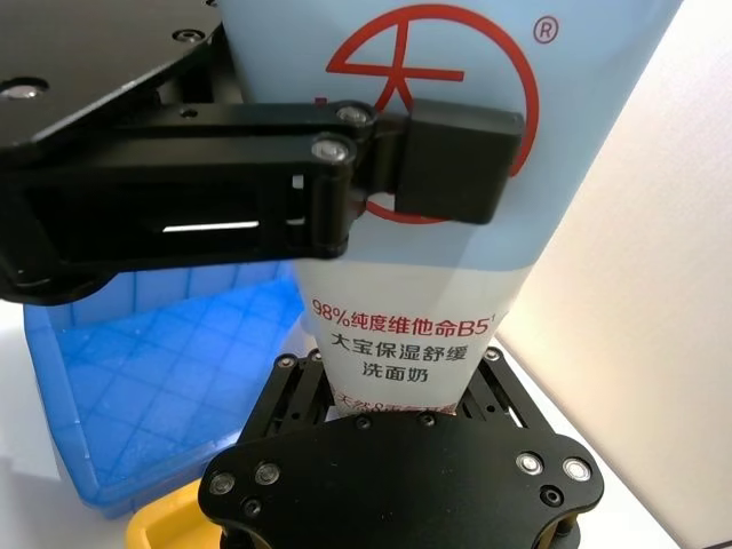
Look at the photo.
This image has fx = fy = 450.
<question>whats closer to the camera the pouch at (x=418, y=310) or the spot at pixel (x=100, y=318)
(A) the spot at pixel (x=100, y=318)
(B) the pouch at (x=418, y=310)</question>
<answer>B</answer>
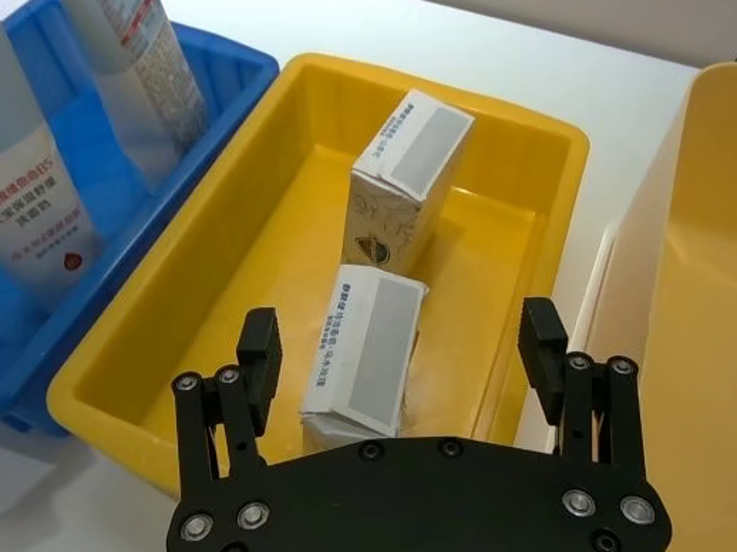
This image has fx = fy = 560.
<question>whats closer to the camera the spot at pixel (x=396, y=470) or the tall yellow plastic tub at (x=717, y=283)
(A) the tall yellow plastic tub at (x=717, y=283)
(B) the spot at pixel (x=396, y=470)</question>
<answer>B</answer>
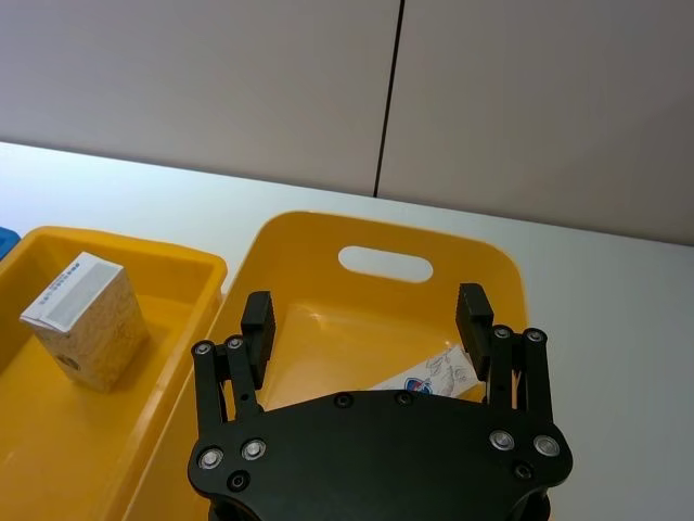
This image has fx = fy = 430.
<question>whats closer to the camera the spot at pixel (x=461, y=128) or the beige carton at (x=86, y=321)
(A) the spot at pixel (x=461, y=128)
(B) the beige carton at (x=86, y=321)</question>
<answer>B</answer>
